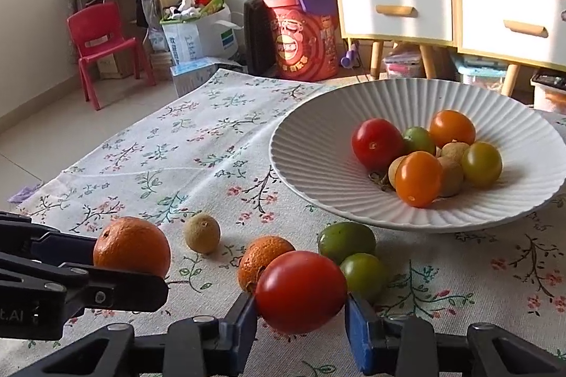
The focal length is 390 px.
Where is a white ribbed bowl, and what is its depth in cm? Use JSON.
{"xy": [511, 180], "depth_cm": 22.2}
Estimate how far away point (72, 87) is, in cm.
202.3
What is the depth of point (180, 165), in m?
0.340
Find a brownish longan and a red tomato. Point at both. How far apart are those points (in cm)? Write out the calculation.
Brownish longan: pixel (202, 232), depth: about 23.8 cm
Red tomato: pixel (301, 289), depth: about 13.5 cm
Gap in the image plane: about 6.3 cm
Depth gap = 23.8 - 13.5 = 10.3 cm
Straight-line distance = sqrt(gap in the image plane^2 + depth gap^2) = sqrt(6.3^2 + 10.3^2) = 12.1 cm
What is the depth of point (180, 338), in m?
0.087
